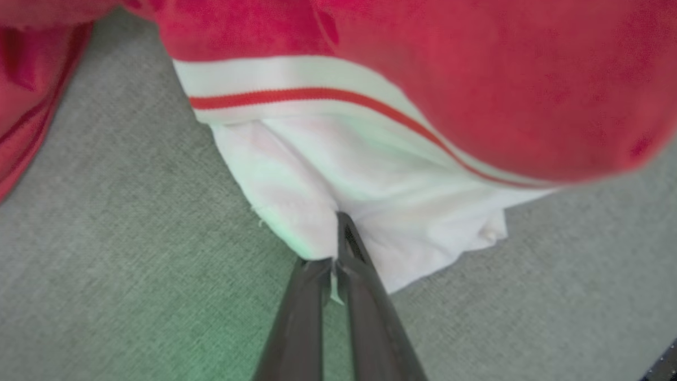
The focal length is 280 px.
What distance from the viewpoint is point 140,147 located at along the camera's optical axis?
79mm

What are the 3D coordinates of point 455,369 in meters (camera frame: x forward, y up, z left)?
(0.092, -0.062, -0.040)

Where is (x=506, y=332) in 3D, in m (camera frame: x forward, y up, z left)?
(0.093, -0.049, -0.058)

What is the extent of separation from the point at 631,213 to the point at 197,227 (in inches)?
5.73

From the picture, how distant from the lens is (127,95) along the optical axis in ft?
0.260

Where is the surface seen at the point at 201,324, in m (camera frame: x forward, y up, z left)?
(0.082, -0.041, 0.042)

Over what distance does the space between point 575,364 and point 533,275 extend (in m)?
0.042

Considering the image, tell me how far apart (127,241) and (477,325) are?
0.378 feet

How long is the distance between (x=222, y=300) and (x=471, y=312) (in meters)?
0.081

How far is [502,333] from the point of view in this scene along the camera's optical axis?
0.303 ft

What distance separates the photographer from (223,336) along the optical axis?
3.26 inches

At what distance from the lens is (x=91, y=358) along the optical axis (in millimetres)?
81

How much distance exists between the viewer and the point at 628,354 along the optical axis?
95 millimetres

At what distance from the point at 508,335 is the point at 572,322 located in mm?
25

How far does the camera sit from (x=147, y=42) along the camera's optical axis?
0.082m

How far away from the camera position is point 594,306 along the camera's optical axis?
9.5 centimetres

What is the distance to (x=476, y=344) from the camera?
0.092 metres

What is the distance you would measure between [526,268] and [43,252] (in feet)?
0.509
